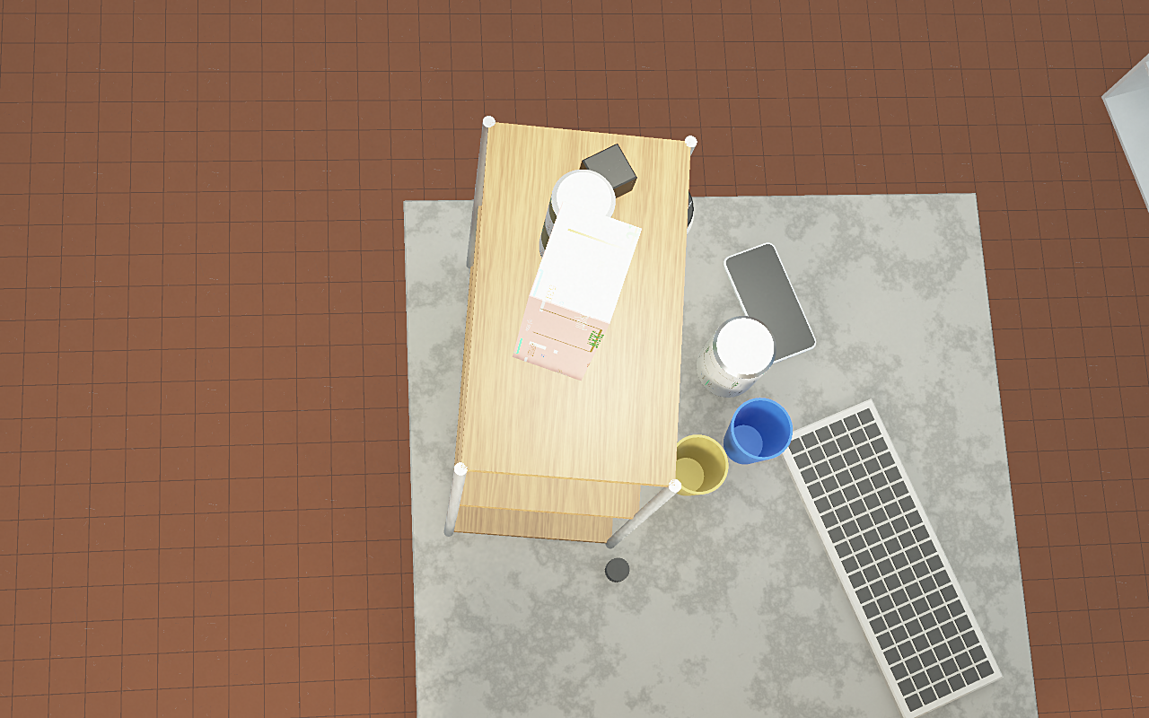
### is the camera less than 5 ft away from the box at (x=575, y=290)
yes

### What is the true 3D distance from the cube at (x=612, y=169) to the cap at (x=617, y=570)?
1.8 ft

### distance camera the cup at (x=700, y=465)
5.8 ft

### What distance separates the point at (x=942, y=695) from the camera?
5.7 ft

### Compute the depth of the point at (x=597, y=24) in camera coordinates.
9.4 ft

